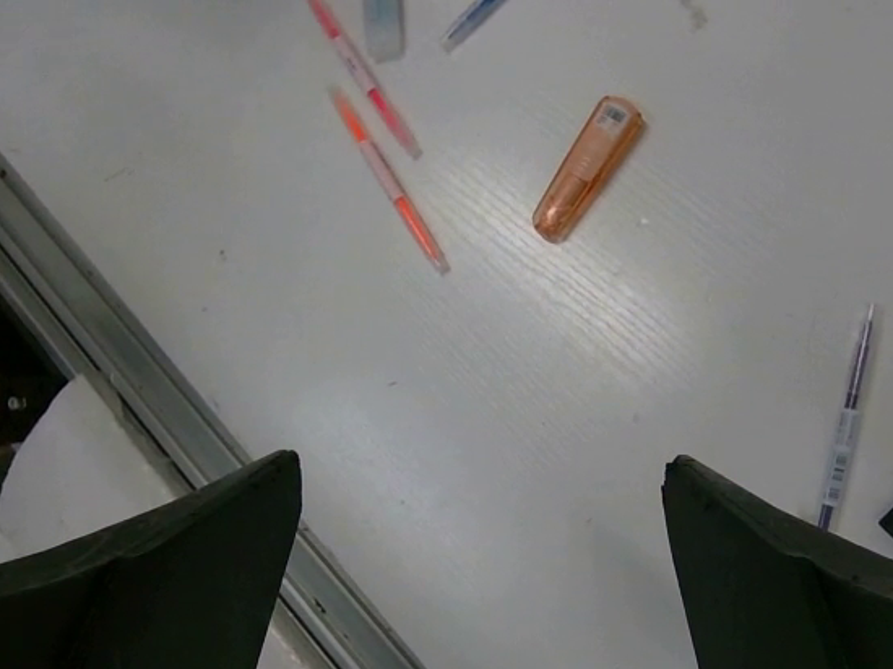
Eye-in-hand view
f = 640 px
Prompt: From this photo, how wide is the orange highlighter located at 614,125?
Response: Edge to edge, the orange highlighter located at 614,125 spans 27 mm.

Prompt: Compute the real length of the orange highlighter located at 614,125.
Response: The object referred to as the orange highlighter located at 614,125 is roughly 86 mm long.

